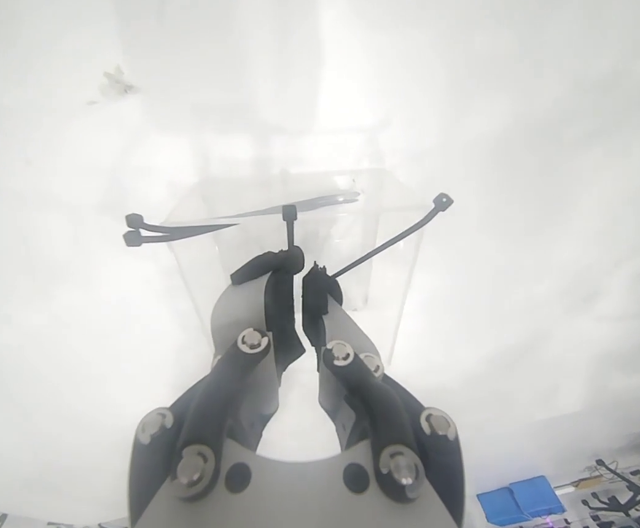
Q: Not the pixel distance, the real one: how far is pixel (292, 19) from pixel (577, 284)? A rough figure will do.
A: Close to 221 mm.
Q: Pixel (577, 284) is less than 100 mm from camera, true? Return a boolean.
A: False
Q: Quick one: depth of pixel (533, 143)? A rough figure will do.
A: Estimated at 135 mm.
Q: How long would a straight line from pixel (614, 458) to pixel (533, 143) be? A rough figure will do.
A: Close to 3751 mm.
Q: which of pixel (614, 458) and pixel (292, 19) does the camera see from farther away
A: Pixel (614, 458), by depth.
